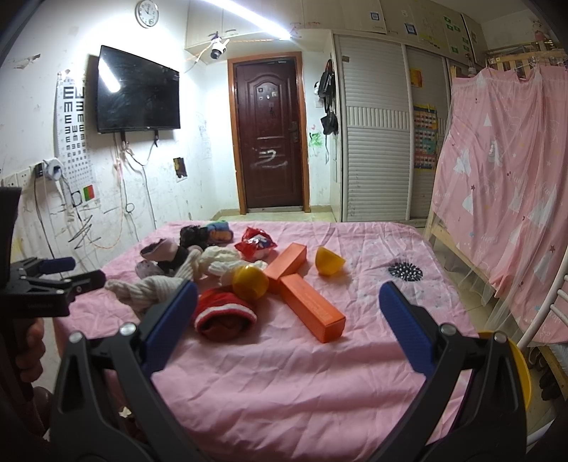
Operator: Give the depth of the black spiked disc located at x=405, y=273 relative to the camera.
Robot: 271 mm
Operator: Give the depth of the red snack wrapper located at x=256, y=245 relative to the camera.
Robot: 321 mm
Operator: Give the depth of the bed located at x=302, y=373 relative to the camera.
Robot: 149 mm
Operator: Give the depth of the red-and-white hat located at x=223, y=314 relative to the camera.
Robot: 185 mm
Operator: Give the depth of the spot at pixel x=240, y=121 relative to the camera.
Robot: 2471 mm
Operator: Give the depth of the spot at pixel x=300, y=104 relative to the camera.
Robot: 2300 mm
